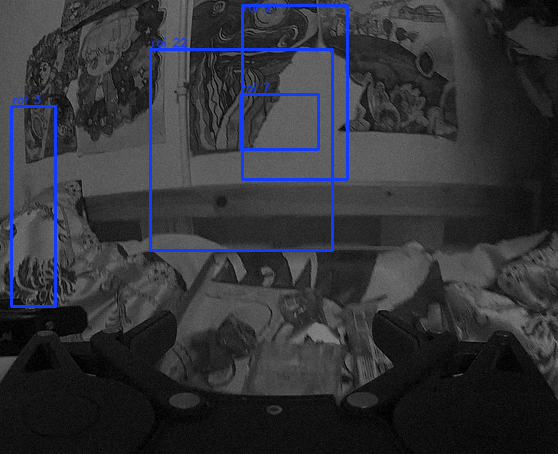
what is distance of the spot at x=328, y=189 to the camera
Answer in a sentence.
That's 0.482 meters.
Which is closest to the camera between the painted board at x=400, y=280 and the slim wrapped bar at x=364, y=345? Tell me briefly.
The slim wrapped bar.
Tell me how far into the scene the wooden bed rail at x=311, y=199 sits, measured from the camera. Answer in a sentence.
That's 0.491 meters.
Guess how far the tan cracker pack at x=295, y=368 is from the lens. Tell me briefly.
0.303 meters, roughly.
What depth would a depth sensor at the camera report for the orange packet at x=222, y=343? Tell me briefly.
Approximately 0.337 meters.
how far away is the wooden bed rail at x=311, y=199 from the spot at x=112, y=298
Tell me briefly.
Just about 0.354 meters.
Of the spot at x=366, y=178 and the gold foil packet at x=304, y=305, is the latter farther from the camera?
No
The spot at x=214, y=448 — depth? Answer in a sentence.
The camera is 0.041 meters from the spot at x=214, y=448.
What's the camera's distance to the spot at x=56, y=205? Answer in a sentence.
I'd say 0.441 meters.
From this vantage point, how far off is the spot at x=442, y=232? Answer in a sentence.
I'd say 0.470 meters.
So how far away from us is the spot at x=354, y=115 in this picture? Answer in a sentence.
I'd say 0.513 meters.
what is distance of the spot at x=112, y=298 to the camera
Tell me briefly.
Roughly 0.405 meters from the viewpoint.
